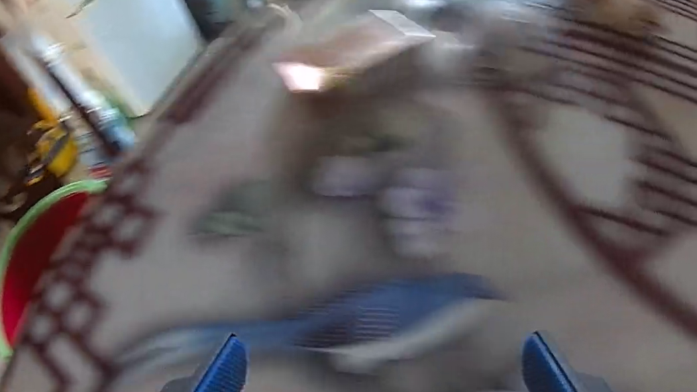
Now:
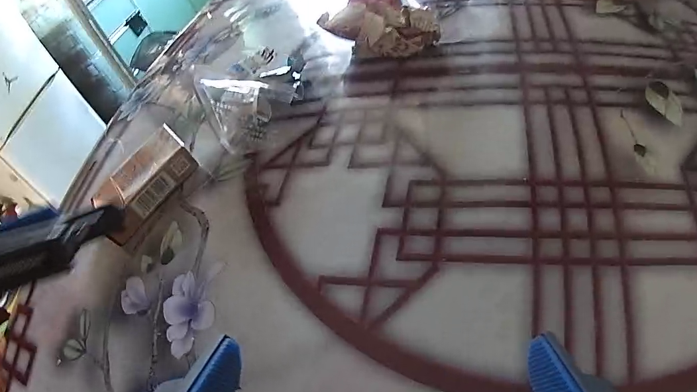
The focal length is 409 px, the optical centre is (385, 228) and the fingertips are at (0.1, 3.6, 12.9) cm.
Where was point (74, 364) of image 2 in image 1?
[229, 242]
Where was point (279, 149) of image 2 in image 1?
[523, 76]
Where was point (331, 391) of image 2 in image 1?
[595, 315]
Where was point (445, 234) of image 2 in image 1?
[683, 200]
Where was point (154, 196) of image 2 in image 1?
[379, 77]
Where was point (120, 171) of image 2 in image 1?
[325, 42]
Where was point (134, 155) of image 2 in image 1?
[340, 31]
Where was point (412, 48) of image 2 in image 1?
[642, 31]
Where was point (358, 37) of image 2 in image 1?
[600, 2]
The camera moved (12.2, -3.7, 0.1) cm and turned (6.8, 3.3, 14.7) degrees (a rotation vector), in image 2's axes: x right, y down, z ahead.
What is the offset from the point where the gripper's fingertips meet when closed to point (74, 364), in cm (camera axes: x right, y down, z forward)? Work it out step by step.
In image 1: (229, 242)
Lens distortion: too large to triangulate
Depth by eye ≈ 20.9 cm
Right of the camera ≈ -21.5 cm
Down from the camera ≈ 9.4 cm
Offset = (right, down, depth) - fingertips = (-21.5, 9.4, 20.9) - (0.1, 3.6, 12.9) = (-21.6, 5.8, 8.0) cm
Between the fingers? no
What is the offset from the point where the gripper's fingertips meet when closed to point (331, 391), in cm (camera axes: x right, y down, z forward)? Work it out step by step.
In image 1: (595, 315)
Lens distortion: too large to triangulate
Depth by eye ≈ 16.8 cm
Right of the camera ≈ -2.4 cm
Down from the camera ≈ 7.2 cm
Offset = (right, down, depth) - fingertips = (-2.4, 7.2, 16.8) - (0.1, 3.6, 12.9) = (-2.5, 3.6, 3.9) cm
Between the fingers? no
